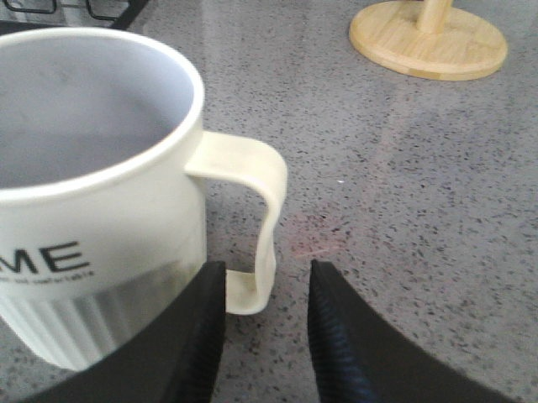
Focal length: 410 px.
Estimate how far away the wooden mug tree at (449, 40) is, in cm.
34.4
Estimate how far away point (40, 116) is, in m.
0.150
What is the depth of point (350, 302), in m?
0.089
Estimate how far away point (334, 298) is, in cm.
9.2
